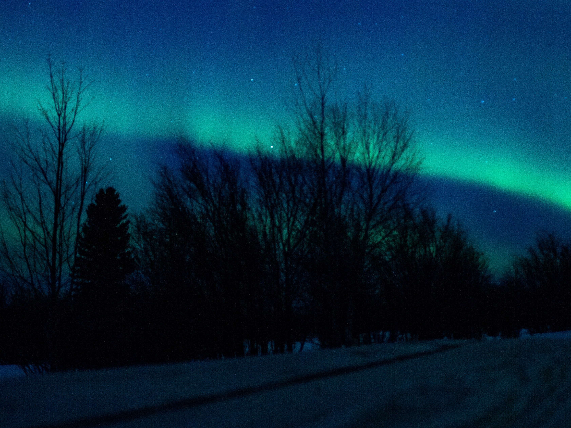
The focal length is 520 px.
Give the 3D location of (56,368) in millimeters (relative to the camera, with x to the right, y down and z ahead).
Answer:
(-4182, 2840, 10151)

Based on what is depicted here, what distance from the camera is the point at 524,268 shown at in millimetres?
28251

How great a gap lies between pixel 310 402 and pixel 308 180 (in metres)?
12.3

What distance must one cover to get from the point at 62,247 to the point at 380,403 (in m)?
10.3

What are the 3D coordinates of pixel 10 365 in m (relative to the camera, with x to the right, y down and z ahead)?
(-8.84, 4.89, 17.94)

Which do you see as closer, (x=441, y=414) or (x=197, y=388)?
(x=441, y=414)

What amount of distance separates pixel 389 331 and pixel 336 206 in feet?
40.0

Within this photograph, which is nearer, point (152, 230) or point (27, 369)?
point (27, 369)

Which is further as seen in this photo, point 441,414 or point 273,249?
point 273,249

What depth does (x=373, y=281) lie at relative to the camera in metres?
17.3

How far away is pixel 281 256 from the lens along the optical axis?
41.6ft

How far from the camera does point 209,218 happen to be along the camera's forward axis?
12559 mm

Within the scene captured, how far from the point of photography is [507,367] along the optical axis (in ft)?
3.23

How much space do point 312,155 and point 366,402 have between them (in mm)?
12491

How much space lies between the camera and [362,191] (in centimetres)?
1345

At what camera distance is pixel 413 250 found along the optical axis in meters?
22.0

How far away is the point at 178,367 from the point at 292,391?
1.22 feet

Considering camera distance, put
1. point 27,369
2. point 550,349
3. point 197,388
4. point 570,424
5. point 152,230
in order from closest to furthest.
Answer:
point 570,424
point 197,388
point 550,349
point 27,369
point 152,230

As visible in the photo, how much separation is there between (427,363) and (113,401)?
2.28 ft

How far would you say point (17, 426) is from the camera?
1.71 feet

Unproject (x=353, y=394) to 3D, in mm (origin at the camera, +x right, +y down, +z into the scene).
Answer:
(93, 243, 706)

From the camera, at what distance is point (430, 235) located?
77.8 ft

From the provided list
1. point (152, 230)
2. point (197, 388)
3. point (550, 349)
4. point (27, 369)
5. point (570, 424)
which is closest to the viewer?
point (570, 424)
